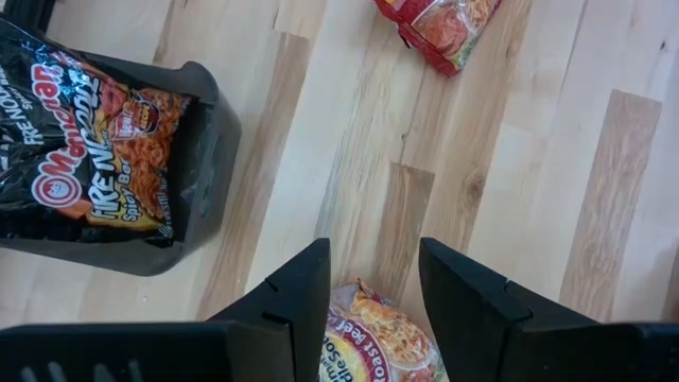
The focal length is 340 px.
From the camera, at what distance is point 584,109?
29.9cm

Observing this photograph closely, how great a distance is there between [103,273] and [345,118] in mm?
244

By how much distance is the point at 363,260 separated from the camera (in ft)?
0.960

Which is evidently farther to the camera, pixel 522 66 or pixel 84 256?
pixel 522 66

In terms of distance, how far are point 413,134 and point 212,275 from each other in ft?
0.687

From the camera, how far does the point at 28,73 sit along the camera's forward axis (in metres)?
0.201

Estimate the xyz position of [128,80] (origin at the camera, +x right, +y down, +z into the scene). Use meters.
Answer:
(-0.151, -0.081, 0.241)

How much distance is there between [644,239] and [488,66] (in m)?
0.203

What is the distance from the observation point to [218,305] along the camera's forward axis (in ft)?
0.950

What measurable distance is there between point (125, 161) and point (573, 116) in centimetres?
36.0

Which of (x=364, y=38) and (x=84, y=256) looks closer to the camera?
(x=84, y=256)

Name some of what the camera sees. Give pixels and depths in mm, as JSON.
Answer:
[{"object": "dark Fire Noodle packet", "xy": [90, 138], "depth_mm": 218}]

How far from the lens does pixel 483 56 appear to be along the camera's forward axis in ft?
0.985

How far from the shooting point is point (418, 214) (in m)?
0.294

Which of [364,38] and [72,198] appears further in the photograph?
[364,38]

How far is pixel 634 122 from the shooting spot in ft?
0.982

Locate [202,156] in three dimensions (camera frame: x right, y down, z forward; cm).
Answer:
(-9.0, -2.5, 22.1)

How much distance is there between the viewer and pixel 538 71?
0.300 meters
